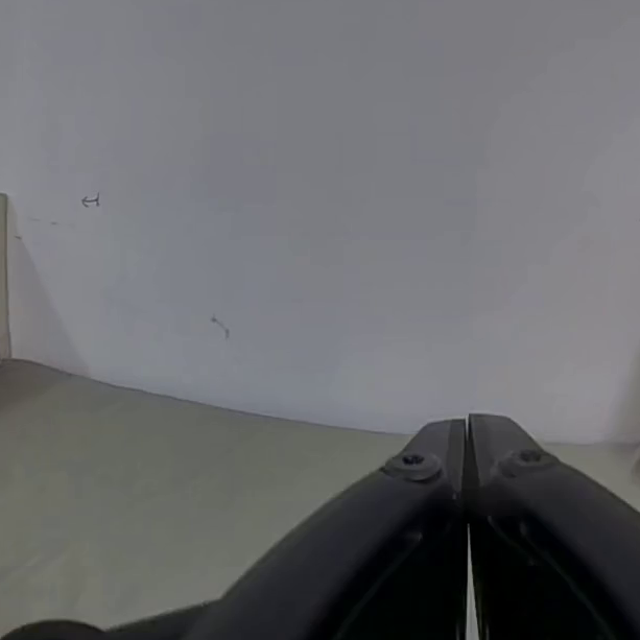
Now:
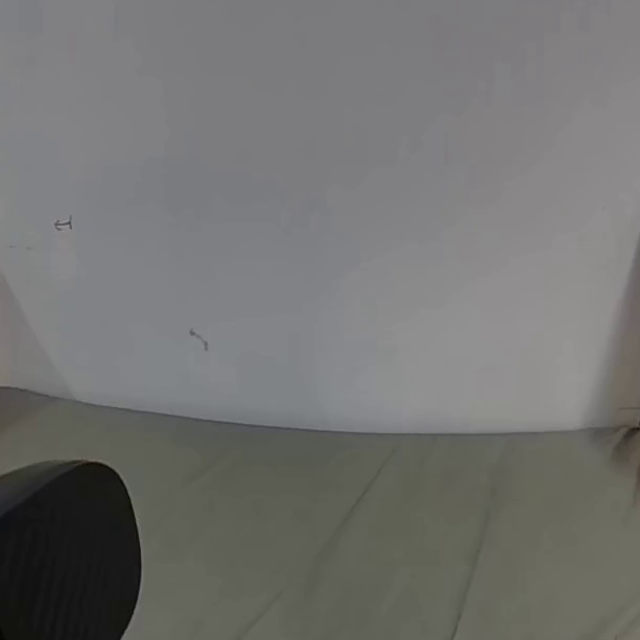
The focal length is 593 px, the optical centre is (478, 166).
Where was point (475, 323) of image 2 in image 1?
[502, 328]
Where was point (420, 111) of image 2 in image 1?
[460, 109]
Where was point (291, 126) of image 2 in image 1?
[328, 117]
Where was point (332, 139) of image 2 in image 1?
[369, 132]
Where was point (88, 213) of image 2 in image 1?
[116, 191]
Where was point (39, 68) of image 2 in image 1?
[75, 42]
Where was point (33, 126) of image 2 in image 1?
[66, 101]
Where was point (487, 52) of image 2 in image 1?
[531, 54]
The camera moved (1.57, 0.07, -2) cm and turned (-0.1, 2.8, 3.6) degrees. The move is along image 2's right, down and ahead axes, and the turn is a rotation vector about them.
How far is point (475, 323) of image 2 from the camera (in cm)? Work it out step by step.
Match in image 1: (502, 328)
Lens distortion: small
Without the rotation = (502, 328) rotated by (0.1, -2.8, -3.6) degrees = (483, 326)
Parallax in x = 483 - 475 = 8 px, too small to triangulate
Depth by eye ≈ 113.6 cm
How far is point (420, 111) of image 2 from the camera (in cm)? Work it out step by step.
Match in image 1: (460, 109)
Lens distortion: small
Without the rotation = (460, 109) rotated by (0.1, -2.8, -3.6) degrees = (427, 110)
Parallax in x = 427 - 420 = 7 px, too small to triangulate
Depth by eye ≈ 113.1 cm
